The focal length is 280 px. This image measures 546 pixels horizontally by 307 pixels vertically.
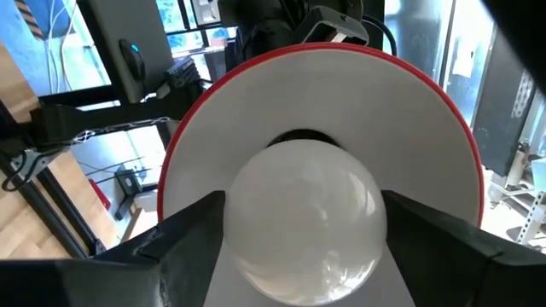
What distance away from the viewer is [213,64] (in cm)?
297.1

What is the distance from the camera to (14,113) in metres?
0.59

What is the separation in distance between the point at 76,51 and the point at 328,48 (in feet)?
8.76

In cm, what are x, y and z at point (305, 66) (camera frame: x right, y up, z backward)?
(1.1, 3.6, -11.2)

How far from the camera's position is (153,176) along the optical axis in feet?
9.20

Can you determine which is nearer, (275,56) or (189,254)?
(189,254)

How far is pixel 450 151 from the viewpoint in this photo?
11.8 cm

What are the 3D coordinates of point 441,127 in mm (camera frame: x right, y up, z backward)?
(70, 11, -117)

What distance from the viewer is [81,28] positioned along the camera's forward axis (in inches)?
87.82

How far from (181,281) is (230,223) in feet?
0.09

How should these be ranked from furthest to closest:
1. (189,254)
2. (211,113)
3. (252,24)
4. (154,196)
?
(154,196) > (252,24) > (211,113) > (189,254)

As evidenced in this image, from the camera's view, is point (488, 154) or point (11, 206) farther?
point (488, 154)

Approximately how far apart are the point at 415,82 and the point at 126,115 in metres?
0.57

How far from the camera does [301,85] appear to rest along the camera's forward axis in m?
0.12

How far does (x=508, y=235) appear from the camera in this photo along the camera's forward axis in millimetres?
2135

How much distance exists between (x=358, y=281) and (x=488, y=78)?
2.18 metres

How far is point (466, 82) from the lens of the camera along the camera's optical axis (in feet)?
6.34

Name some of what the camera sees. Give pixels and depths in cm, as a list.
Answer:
- lightbulb (303, 219): 8.8 cm
